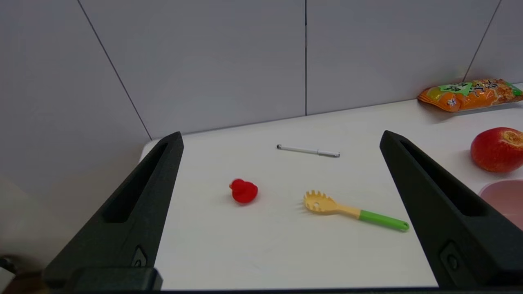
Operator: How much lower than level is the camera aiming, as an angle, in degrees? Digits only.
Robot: 42
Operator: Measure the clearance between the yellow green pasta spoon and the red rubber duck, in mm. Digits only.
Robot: 88
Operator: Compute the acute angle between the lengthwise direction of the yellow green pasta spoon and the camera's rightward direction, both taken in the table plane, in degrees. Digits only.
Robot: 29
